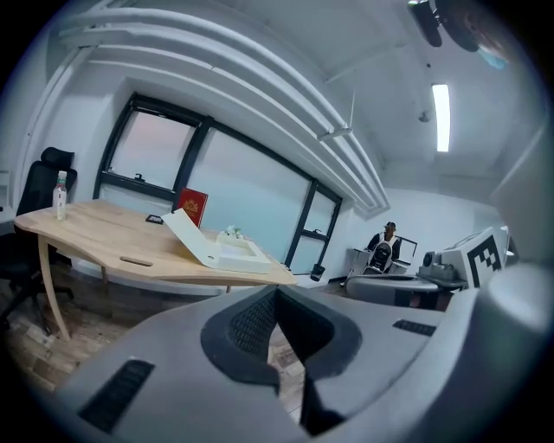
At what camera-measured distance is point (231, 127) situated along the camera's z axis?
120.1 cm

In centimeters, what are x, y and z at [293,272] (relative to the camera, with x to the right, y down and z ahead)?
(32.0, 91.3, 230.5)

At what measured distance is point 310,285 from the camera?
7.025 ft

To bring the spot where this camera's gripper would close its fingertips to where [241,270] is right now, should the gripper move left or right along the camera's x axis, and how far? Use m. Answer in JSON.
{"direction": "left", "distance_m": 0.159}

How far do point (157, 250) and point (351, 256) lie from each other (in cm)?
334.9

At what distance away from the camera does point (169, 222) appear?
0.394 metres

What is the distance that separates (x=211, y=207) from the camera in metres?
1.356

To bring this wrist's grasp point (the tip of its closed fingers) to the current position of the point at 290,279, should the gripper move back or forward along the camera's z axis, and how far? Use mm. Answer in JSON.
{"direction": "forward", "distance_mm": 516}

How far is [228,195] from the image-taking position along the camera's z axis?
4.671 feet

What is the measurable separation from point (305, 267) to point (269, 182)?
1767 millimetres

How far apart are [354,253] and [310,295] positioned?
3313 millimetres

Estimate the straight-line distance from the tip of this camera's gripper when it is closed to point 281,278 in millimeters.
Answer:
542

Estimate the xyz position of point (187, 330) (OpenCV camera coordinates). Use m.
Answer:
(-0.040, 0.050, 0.042)

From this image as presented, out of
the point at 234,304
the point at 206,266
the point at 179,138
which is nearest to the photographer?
the point at 234,304

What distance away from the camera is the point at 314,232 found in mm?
2320

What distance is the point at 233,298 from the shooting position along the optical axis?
0.257ft

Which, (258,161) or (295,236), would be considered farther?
(295,236)

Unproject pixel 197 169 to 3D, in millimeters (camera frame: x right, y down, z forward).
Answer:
(-817, -556, 1190)

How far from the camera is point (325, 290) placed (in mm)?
2173

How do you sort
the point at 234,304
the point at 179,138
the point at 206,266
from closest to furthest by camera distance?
the point at 234,304 < the point at 206,266 < the point at 179,138

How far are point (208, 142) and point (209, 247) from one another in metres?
1.180

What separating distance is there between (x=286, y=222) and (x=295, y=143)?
3.604 ft

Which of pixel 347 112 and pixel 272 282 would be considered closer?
pixel 272 282

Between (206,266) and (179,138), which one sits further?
(179,138)

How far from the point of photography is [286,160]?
5.494ft

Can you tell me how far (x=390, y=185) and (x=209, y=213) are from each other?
3.788 meters

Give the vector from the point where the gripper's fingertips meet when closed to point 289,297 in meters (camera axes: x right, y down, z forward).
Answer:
(0.002, 0.001, -0.022)
